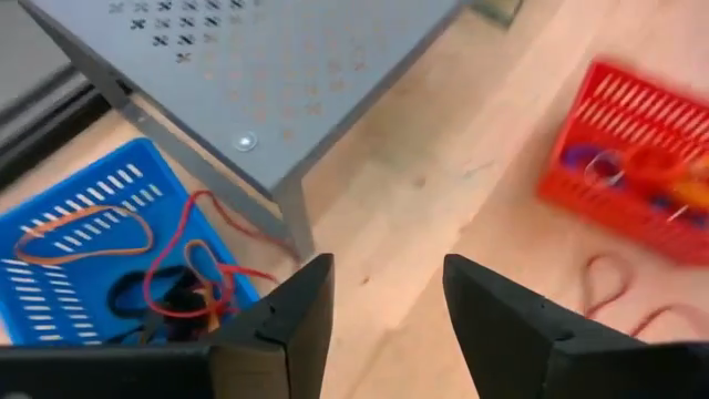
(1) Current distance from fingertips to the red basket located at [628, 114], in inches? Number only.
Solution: 11.5
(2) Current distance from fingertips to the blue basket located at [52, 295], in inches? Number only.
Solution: 9.4
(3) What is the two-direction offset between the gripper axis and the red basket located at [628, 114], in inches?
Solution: right 8.3 and up 1.0
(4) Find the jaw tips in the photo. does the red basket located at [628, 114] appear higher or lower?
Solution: higher
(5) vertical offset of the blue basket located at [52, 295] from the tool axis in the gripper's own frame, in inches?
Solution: down 3.0
